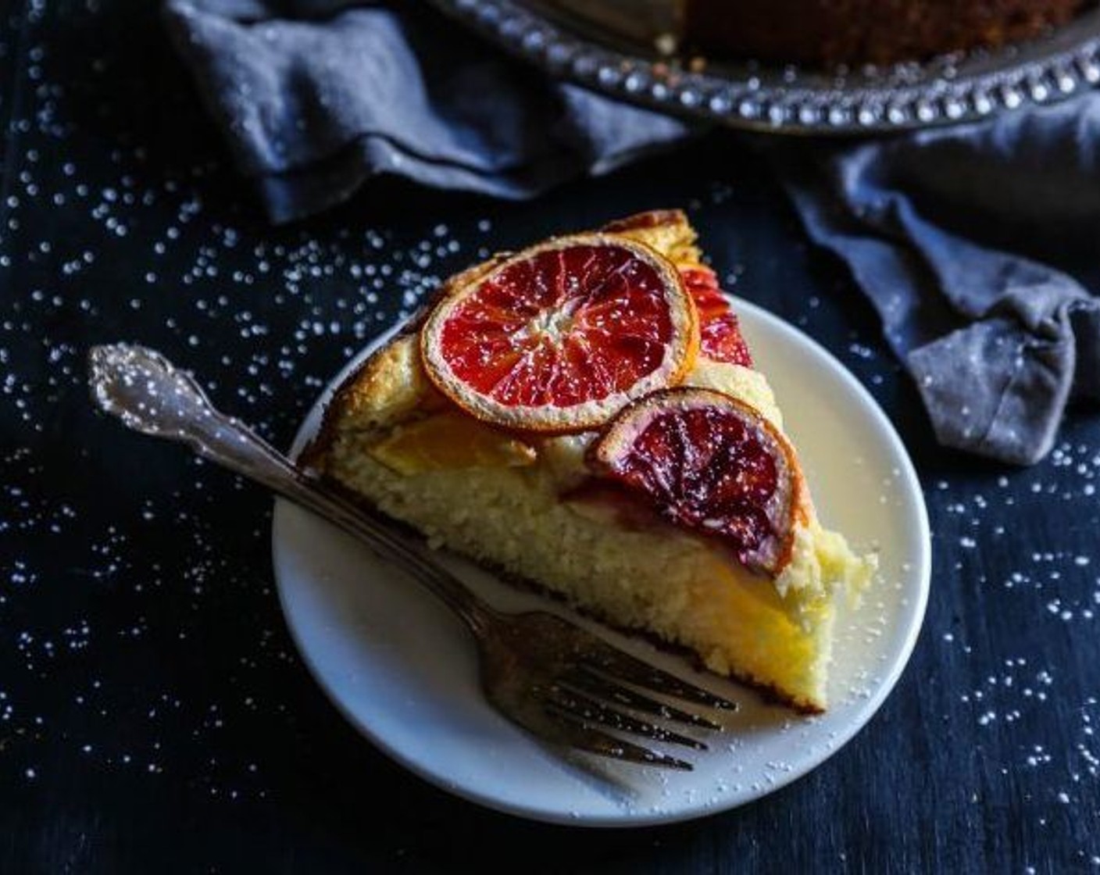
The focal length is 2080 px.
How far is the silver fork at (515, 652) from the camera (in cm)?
50.9
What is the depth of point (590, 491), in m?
0.508
